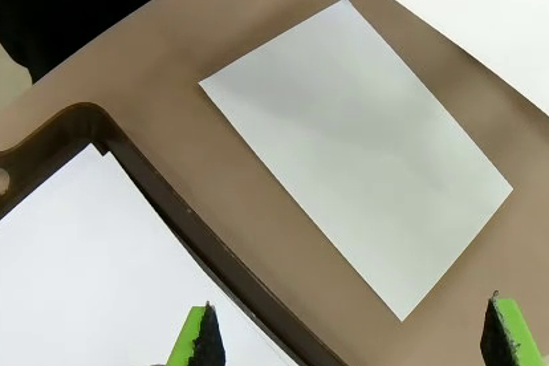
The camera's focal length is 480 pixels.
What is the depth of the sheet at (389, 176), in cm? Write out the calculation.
Physical span ≈ 29.4 cm
Opposite edges: (271, 40), (458, 256)
Apparent span = √((458 - 271)² + (256 - 40)²) = 286 px
Depth = focal length · physical span / apparent span = 480 · 29.4 / 286 = 49.3 cm
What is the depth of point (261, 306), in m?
0.377
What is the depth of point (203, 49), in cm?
45.3
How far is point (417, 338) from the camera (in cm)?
43.0
